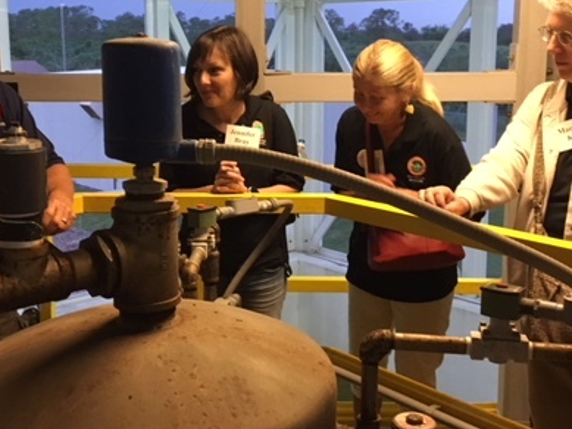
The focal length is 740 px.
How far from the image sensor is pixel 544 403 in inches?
61.8

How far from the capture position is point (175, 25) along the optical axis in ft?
16.1

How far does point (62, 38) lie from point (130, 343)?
4.23 meters

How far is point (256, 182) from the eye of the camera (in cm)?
193

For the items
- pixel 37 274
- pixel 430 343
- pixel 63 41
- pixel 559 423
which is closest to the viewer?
pixel 37 274

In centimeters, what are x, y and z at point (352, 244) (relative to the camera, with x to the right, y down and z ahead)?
(18, 8, 204)

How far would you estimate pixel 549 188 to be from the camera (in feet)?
5.13

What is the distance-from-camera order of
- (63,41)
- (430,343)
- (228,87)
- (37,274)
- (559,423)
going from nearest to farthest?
(37,274), (430,343), (559,423), (228,87), (63,41)

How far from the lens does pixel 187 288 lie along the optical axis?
117 centimetres

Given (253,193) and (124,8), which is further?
(124,8)

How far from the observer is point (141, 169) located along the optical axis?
0.83 m

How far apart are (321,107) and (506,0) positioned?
1684mm

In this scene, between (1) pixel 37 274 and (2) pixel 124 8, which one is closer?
(1) pixel 37 274

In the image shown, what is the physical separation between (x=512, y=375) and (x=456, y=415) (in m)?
1.01

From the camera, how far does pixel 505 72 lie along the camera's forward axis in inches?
93.5

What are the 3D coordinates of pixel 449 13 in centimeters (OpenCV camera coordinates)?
(109, -135, 486)

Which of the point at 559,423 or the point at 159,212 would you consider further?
the point at 559,423

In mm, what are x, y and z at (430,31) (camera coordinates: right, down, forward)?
(1007, -1279, 5074)

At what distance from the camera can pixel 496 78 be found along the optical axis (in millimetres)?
2391

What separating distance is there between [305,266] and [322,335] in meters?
0.55

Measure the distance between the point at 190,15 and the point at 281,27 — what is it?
67 centimetres

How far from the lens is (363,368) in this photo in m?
0.98

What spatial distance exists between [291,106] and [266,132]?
3.56 meters
